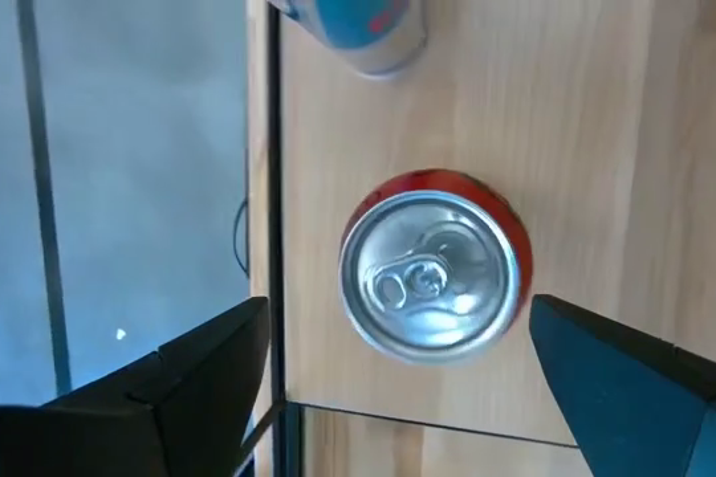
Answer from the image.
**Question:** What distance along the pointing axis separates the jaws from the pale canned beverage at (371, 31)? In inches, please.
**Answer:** 3.8

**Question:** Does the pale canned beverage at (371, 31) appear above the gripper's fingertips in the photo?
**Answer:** yes

